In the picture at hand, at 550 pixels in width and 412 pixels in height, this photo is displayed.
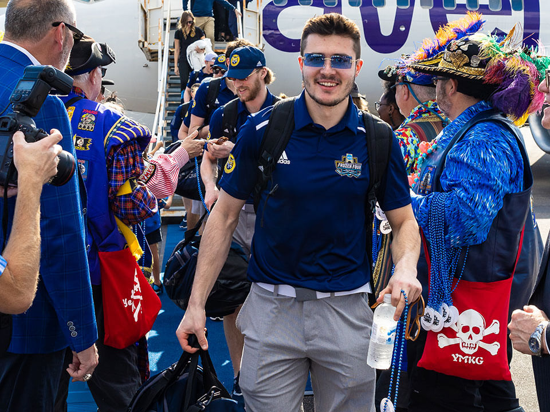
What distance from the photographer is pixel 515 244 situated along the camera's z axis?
276 centimetres

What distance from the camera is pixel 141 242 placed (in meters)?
3.72

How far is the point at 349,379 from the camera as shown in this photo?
2.26 m

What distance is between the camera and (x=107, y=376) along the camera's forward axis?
300 centimetres

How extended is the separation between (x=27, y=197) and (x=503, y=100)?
2196mm

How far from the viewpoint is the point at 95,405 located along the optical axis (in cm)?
382

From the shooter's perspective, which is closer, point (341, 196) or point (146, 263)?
point (341, 196)

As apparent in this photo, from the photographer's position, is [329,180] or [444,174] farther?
[444,174]

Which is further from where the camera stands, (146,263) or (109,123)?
(146,263)

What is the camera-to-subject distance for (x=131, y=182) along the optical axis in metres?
2.98

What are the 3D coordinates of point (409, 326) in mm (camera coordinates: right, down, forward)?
(619, 556, 2769)

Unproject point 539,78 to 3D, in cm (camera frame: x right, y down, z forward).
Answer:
(131, -64, 300)

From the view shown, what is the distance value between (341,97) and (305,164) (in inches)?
11.7

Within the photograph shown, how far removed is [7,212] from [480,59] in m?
2.22

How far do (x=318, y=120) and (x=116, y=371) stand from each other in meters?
1.67

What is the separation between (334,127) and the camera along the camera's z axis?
233 cm

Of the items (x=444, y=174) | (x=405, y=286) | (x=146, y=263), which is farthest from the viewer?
(x=146, y=263)

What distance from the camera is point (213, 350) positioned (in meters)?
4.65

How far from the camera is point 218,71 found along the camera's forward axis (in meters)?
6.36

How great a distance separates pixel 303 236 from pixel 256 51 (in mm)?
2573

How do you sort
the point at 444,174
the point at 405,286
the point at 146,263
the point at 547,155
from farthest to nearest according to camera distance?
1. the point at 547,155
2. the point at 146,263
3. the point at 444,174
4. the point at 405,286

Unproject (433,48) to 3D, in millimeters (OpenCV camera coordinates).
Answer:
(824, -819, 3130)

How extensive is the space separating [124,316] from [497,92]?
6.91ft
